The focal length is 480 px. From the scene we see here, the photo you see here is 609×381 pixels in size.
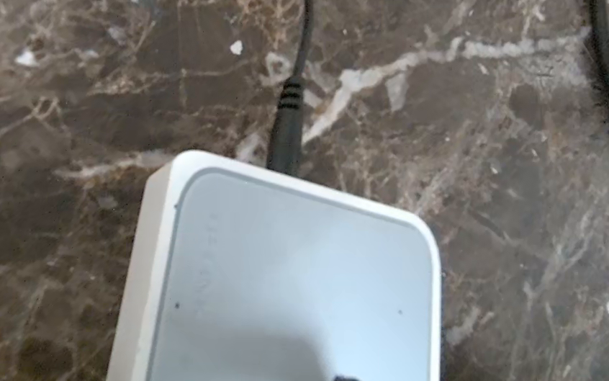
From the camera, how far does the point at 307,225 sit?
0.107 meters

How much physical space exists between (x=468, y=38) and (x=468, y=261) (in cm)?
7.3

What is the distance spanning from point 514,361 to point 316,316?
89 mm

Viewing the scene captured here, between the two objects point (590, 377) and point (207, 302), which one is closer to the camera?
point (207, 302)

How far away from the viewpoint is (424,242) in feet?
0.407

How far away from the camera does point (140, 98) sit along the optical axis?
11.4 cm

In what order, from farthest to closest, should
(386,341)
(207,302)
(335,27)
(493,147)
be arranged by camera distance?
(493,147)
(335,27)
(386,341)
(207,302)

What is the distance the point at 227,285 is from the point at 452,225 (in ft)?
0.295

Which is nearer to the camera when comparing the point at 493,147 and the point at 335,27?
the point at 335,27

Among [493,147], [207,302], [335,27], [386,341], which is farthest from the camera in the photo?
[493,147]

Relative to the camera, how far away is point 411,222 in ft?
0.403

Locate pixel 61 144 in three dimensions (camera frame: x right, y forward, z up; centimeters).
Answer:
(-5.6, 10.2, 1.0)

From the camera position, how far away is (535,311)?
0.176 meters

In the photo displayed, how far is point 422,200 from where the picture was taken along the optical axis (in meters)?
0.158

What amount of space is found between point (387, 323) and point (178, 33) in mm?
83

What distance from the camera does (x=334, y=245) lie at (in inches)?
4.34

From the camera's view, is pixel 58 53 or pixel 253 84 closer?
pixel 58 53

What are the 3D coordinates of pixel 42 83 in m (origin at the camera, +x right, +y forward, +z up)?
(-0.061, 0.101, 0.023)

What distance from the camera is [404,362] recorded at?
0.116 m

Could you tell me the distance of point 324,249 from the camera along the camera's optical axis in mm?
109

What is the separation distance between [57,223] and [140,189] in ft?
0.065

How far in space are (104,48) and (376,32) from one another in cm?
8.7

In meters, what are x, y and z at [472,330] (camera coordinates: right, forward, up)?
(0.047, 0.160, -0.037)
